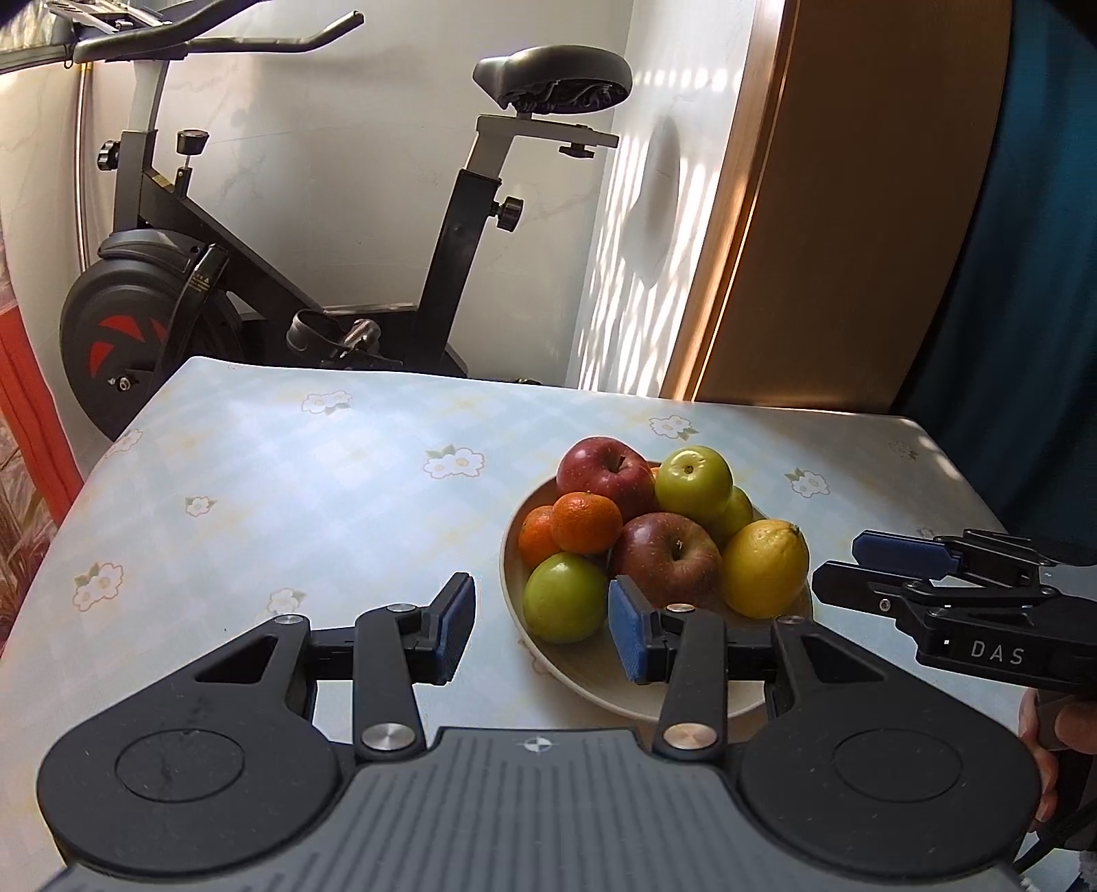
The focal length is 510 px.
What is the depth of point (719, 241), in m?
0.446
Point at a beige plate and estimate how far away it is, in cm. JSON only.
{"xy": [588, 667], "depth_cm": 25.9}
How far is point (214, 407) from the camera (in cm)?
39.1
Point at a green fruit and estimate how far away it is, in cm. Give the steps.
Pixel: (565, 593)
Edge pixels: (561, 643), (567, 554)
Size in the image = sqrt((567 - 561)**2 + (643 - 554)**2) = 89 px
True size ~ 4.6 cm
Distance = focal length * true size / size in the image = 510 * 4.6 / 89 = 26.4 cm
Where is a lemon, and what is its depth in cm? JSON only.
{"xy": [767, 558], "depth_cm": 26.6}
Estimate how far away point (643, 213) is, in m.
0.684
